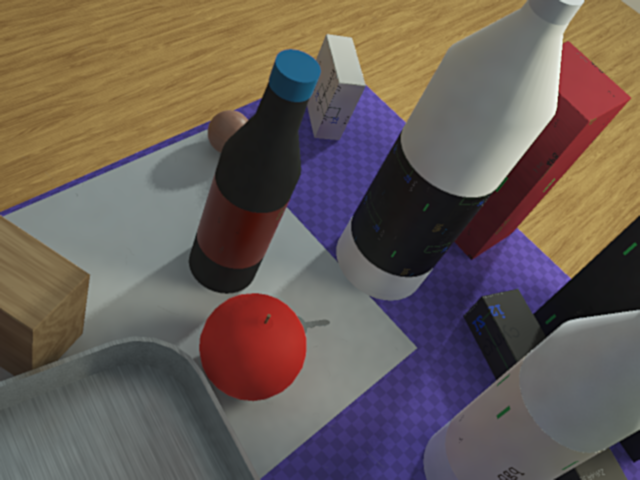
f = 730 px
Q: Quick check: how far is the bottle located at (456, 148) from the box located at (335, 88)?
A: 0.226 m.
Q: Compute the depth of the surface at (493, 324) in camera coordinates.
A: 0.651 m.
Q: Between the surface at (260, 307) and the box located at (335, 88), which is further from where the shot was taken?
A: The box located at (335, 88).
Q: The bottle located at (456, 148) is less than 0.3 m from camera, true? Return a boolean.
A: False
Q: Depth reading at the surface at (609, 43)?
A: 3.018 m.
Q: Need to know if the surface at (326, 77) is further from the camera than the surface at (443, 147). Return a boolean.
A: True
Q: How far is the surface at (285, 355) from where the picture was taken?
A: 0.528 m.
